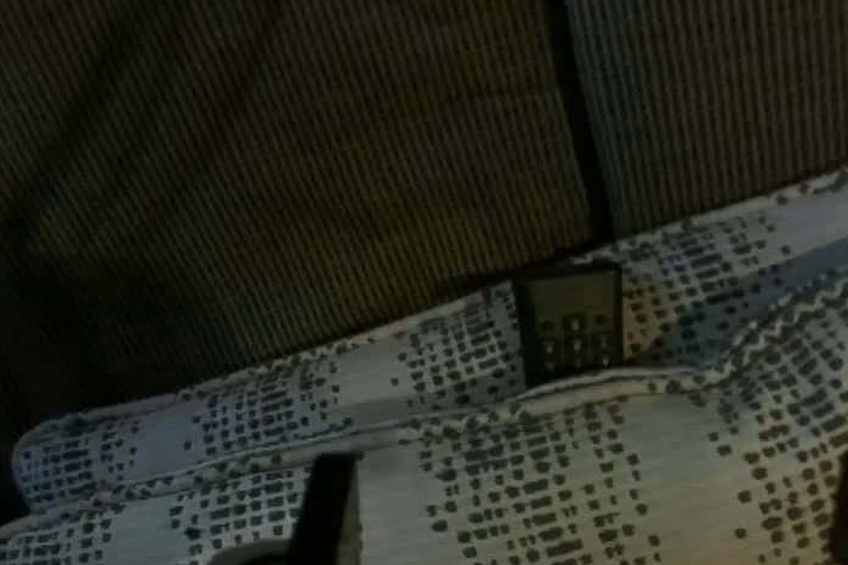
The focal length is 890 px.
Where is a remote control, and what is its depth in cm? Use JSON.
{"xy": [569, 319], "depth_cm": 42.2}
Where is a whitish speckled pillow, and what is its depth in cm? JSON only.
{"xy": [550, 531], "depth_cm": 35.5}
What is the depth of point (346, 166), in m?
0.470
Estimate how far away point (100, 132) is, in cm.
46.1
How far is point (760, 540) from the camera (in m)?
0.343
